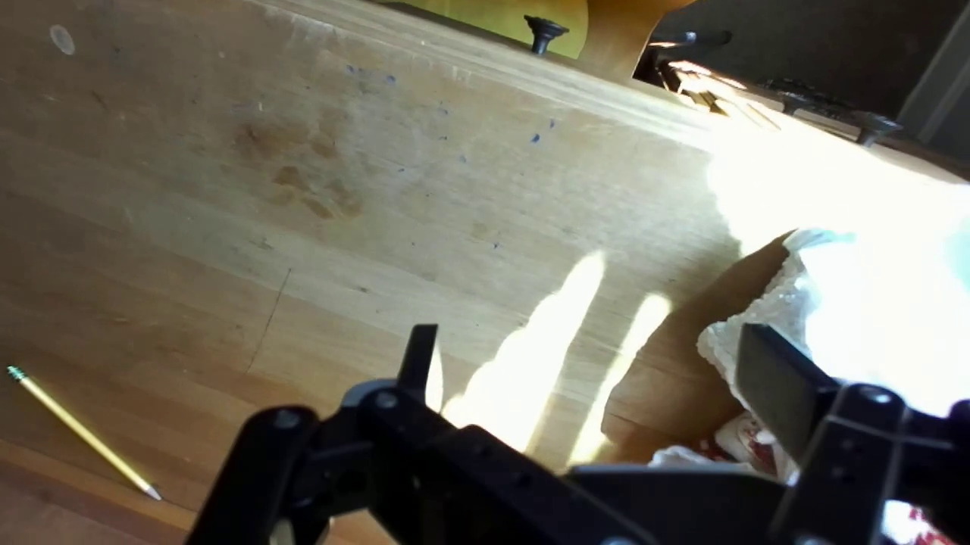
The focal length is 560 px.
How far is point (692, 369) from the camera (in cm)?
34.3
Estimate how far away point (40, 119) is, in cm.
36.8
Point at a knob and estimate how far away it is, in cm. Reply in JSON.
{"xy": [547, 29], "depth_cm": 36.1}
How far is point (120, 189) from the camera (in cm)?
37.9
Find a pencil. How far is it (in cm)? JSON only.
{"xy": [15, 372], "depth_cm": 47.8}
